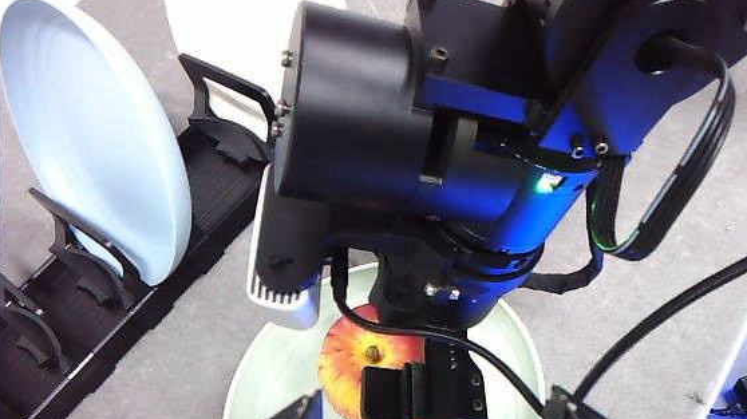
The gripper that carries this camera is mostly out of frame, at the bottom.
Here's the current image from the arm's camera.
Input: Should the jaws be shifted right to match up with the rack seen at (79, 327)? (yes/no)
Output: no
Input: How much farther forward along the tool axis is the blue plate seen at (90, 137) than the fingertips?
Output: 34.0 cm
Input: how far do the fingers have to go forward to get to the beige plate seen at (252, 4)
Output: 41.0 cm
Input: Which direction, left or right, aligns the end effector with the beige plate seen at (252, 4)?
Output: left
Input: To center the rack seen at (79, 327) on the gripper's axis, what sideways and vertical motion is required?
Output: left 26.2 cm and down 11.4 cm
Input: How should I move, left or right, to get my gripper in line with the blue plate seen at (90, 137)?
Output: left
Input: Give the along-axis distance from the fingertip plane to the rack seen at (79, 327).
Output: 29.6 cm
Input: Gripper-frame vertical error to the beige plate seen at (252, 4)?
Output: up 11.1 cm
